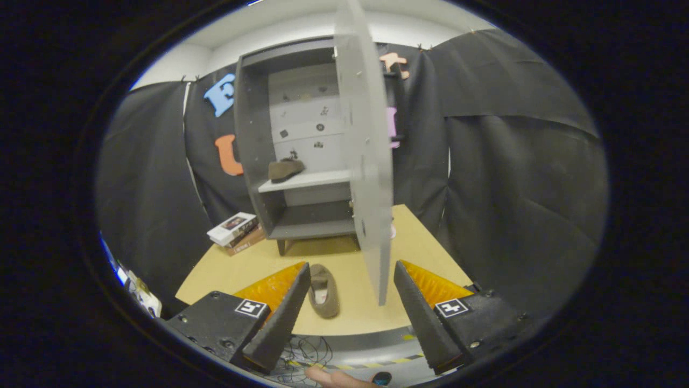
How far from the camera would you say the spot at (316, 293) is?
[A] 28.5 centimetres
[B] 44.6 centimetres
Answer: [B]
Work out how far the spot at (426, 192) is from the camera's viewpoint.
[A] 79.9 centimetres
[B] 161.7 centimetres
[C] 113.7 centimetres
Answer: [C]
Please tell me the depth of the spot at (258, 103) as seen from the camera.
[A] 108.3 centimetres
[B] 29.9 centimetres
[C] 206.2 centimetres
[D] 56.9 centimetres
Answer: [D]
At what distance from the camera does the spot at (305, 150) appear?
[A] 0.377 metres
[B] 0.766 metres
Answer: [B]
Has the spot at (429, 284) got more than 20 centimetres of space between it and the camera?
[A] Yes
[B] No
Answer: [B]
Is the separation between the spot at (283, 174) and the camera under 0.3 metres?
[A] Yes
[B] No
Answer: [B]
